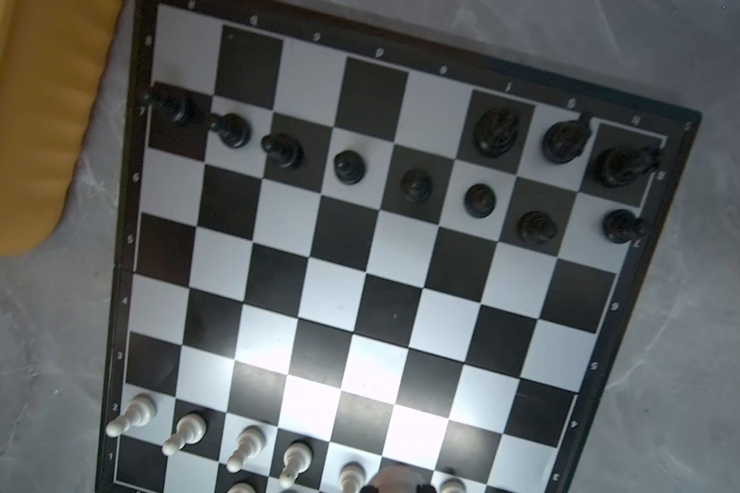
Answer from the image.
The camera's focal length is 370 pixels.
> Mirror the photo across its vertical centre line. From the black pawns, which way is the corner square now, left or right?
right
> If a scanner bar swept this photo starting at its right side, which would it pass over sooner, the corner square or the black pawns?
the black pawns
